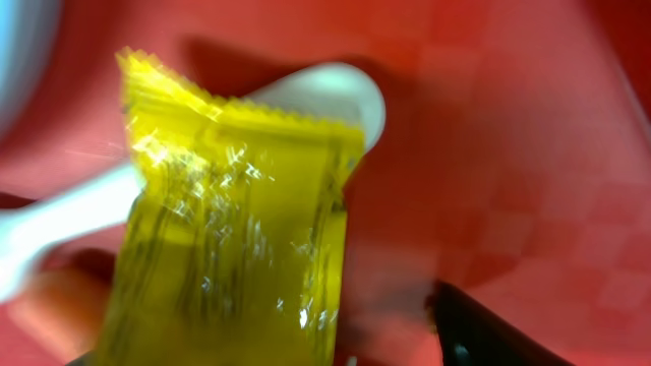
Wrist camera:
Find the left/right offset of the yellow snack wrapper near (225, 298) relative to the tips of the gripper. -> 0.8 in left.
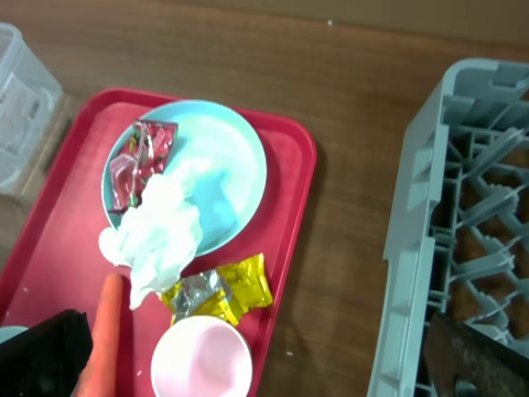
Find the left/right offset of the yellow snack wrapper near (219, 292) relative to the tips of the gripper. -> 1.2 in left.
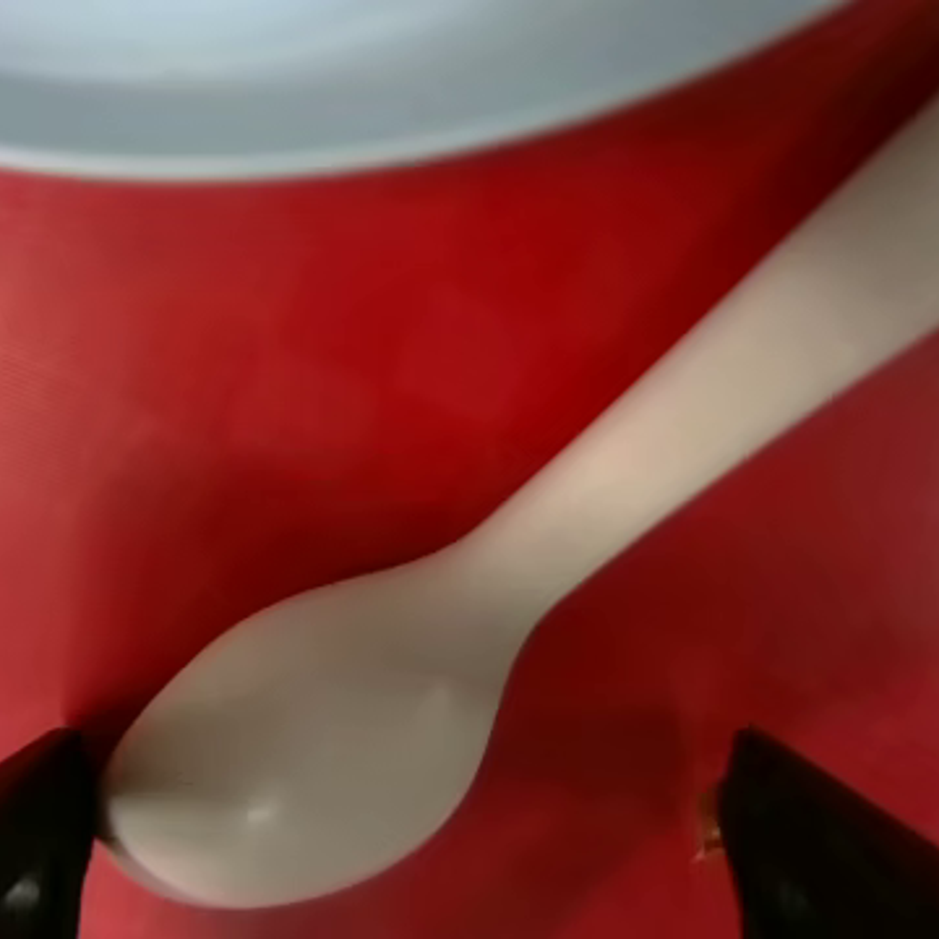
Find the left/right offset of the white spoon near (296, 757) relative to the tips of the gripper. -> 0.5 in left.
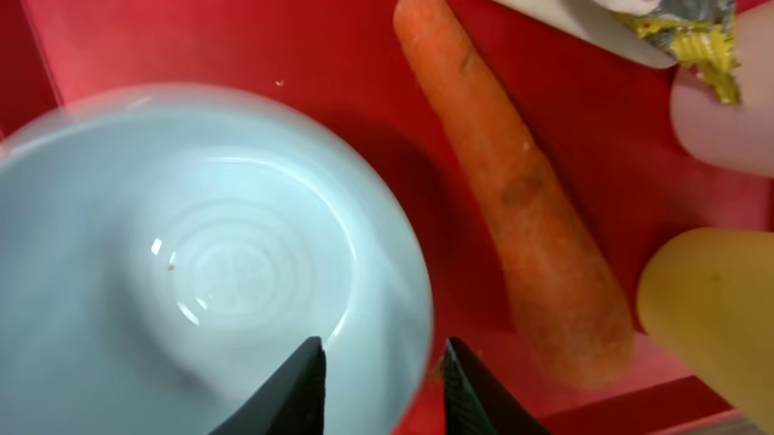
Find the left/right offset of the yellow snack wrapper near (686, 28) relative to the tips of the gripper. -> 3.3 in right.
